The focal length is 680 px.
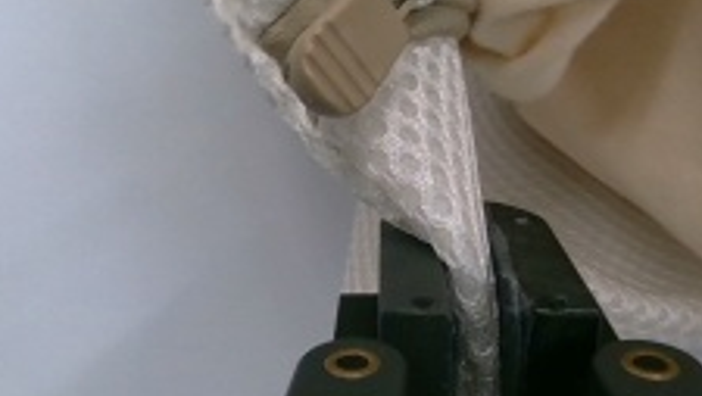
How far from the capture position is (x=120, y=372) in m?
0.139

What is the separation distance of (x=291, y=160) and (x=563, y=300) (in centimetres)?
10.0

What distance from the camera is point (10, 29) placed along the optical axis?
0.182 m

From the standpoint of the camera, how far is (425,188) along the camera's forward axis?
9.0cm

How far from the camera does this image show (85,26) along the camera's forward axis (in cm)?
18.3

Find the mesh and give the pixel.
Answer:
(432,123)

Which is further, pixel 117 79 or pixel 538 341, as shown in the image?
pixel 117 79

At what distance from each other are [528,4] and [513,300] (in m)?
0.041

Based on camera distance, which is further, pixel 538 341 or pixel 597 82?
pixel 597 82

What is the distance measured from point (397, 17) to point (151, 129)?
0.096 metres

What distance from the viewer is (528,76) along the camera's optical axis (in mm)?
101

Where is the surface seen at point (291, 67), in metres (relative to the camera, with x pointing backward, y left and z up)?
(-0.086, 0.007, 0.016)

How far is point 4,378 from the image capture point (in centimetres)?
13.8

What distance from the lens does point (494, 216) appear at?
0.099 m

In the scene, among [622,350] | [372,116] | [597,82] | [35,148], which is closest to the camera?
[622,350]

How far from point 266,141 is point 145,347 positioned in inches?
2.22

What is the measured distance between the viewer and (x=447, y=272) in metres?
0.087

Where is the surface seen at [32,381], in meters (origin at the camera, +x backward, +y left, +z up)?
(-0.138, 0.064, -0.037)
